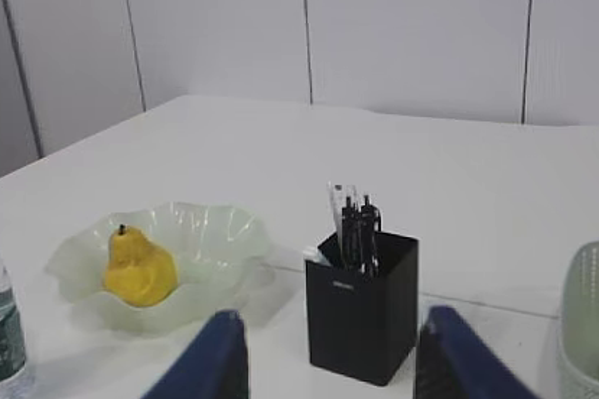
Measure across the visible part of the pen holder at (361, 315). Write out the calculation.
Actual size: about 9.3 cm
Edges: (308, 309), (416, 309)
Apparent size = 416 - 308 = 108 px
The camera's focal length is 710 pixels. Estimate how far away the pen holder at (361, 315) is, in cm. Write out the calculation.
Depth = focal length * actual size / apparent size = 710 * 9.3 / 108 = 61.1 cm
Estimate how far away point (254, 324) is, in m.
0.68
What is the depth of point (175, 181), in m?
1.04
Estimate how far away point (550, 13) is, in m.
1.13
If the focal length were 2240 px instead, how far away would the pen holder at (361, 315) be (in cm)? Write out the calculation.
Depth = focal length * actual size / apparent size = 2240 * 9.3 / 108 = 192.9 cm
